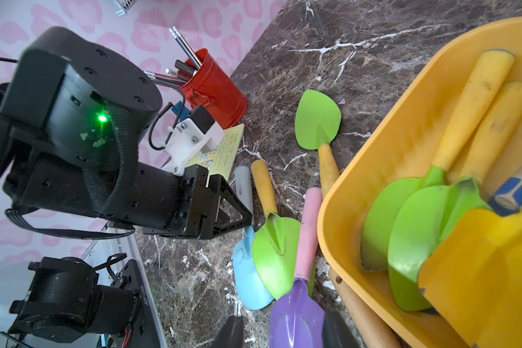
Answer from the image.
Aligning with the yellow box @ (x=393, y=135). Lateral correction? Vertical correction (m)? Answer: Right 0.108 m / up 0.034 m.
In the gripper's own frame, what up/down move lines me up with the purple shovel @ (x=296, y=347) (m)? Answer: Down 0.131 m.
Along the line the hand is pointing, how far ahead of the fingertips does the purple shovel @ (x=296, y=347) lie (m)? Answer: 0.075 m.
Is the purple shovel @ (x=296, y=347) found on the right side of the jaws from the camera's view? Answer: Yes.
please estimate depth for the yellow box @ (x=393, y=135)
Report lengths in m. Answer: 0.225 m.
